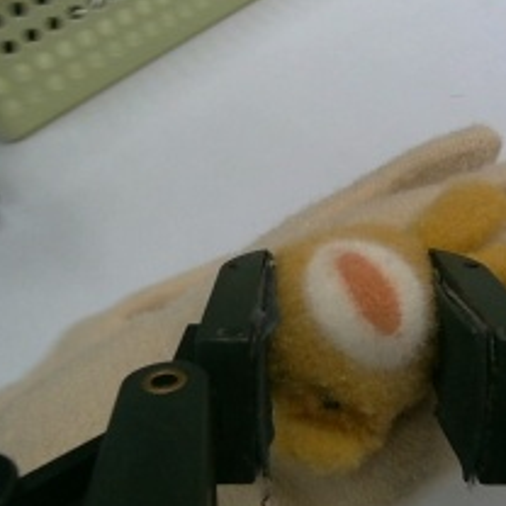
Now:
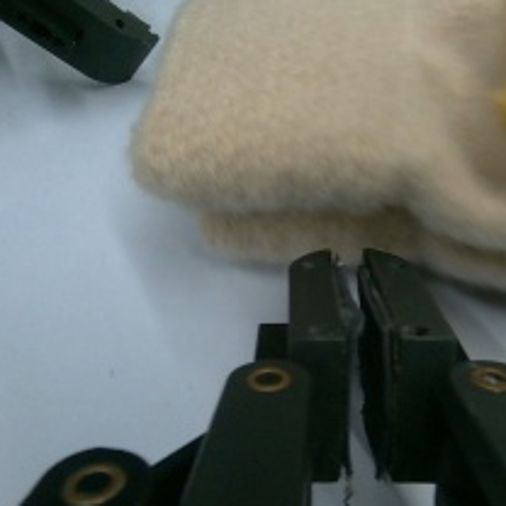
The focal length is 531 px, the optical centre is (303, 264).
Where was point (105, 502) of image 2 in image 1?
on the gripper
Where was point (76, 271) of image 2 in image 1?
out of view
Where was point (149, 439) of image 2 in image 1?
out of view
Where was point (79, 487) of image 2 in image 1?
on the gripper
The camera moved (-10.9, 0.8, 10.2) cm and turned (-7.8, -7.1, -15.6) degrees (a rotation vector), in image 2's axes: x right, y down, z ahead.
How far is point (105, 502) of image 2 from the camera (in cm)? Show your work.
Match in image 1: it moves with the camera, so can't triangulate
Depth by eye: about 5.2 cm
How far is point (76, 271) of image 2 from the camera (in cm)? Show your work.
Match in image 1: out of view, so can't triangulate
Depth by eye: about 13.1 cm
